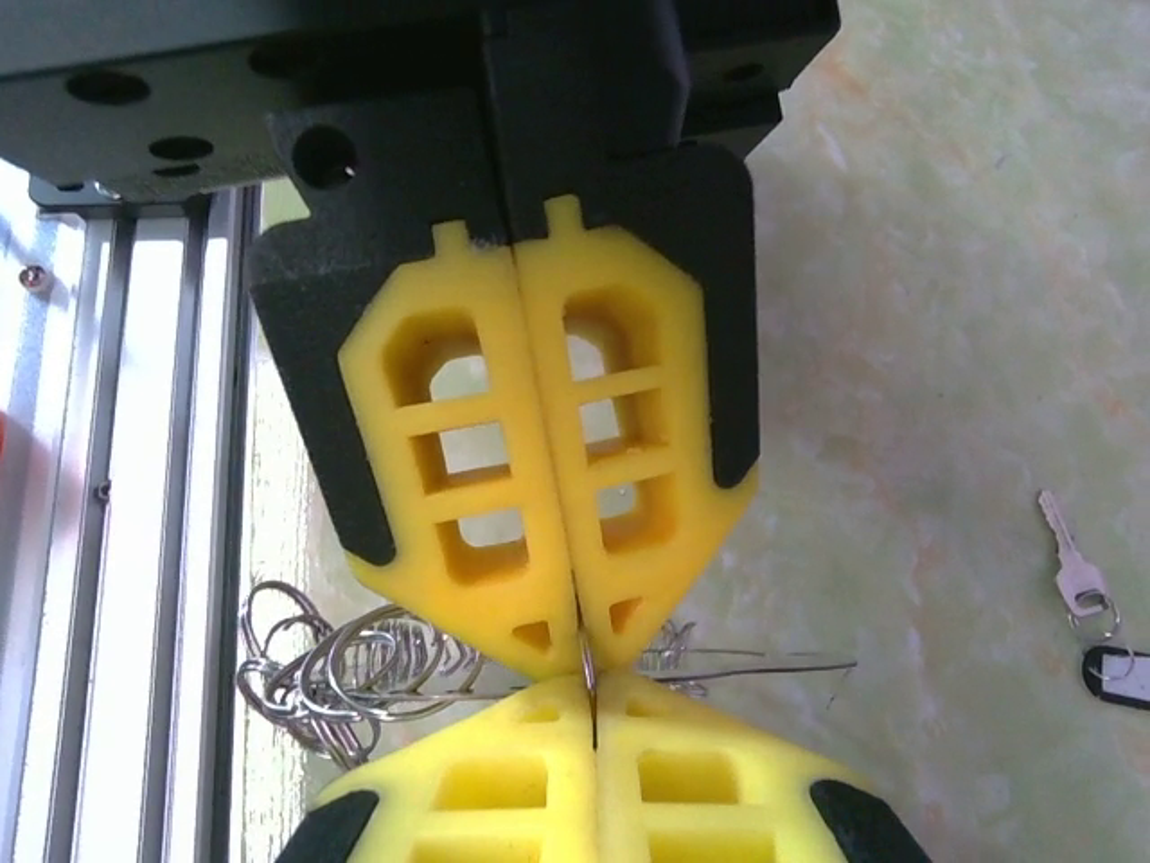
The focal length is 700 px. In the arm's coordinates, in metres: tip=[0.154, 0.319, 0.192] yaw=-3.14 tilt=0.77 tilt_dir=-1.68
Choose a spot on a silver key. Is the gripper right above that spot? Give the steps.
Silver key: pixel (1073, 576)
Spot straight below the gripper: (543, 684)
Offset right in the image ≈ 0.221 m
Offset up in the image ≈ 0.038 m
Image right, in the arm's axes = (cos(yaw), sin(yaw)) = (cos(-3.14), sin(-3.14)) = (-1.000, -0.002)
Image up, in the arm's axes = (-sin(yaw), cos(yaw)) = (0.002, -1.000)
Move = offset right · image right + offset up · image up = 0.221 · (-1.000, -0.002) + 0.038 · (0.002, -1.000) = (-0.221, -0.038) m
Goal = tip + move = (0.154, 0.319) + (-0.221, -0.038) = (-0.067, 0.281) m
Distance to move = √((-0.221)² + (-0.038)²) = 0.224 m
Lined up (within 0.02 m)? 0.224 ≥ 0.02, so no
